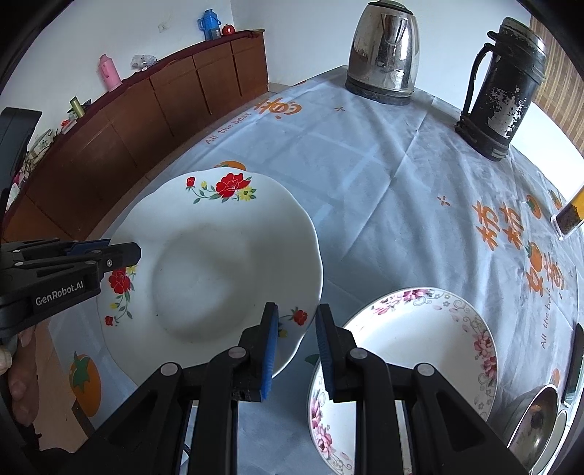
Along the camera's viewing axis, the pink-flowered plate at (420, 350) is 164 millimeters out.
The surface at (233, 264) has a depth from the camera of 160 millimeters.
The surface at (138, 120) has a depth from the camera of 1138 millimeters.
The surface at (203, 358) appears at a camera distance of 129 millimeters.
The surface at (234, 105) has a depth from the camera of 1803 millimeters.
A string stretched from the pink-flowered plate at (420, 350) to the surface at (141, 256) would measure 256 millimeters.
